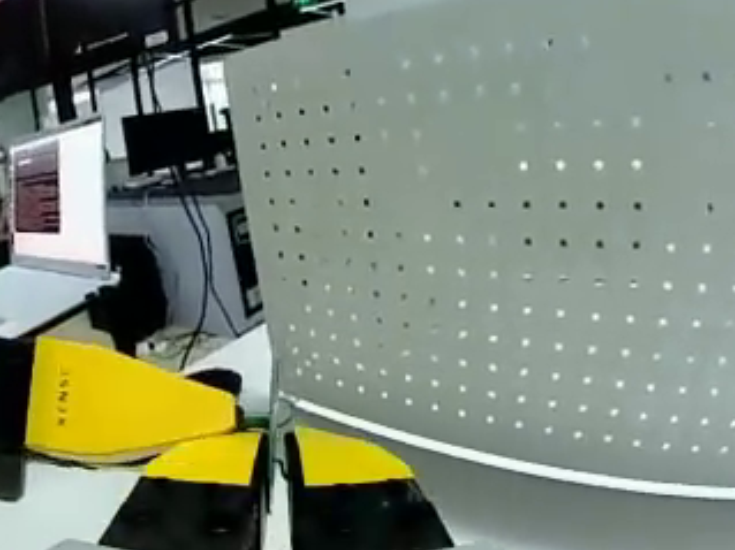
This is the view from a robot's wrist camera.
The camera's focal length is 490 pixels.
Q1. From where this photo was taken, how far away is the pegboard at (609, 238)?
A1. 0.292 meters

Q2. Quick one: depth of the spot at (588, 228)?
A2. 0.298 meters

Q3. From the camera, how far is the spot at (84, 173)?
A3. 0.620 meters

Q4. Would the spot at (137, 385) be more than 0.2 meters from the camera in this shot?
A4. no

Q5. Is the distance from the camera to the spot at (549, 107) greater than the distance to the spot at (162, 90)?
A5. no

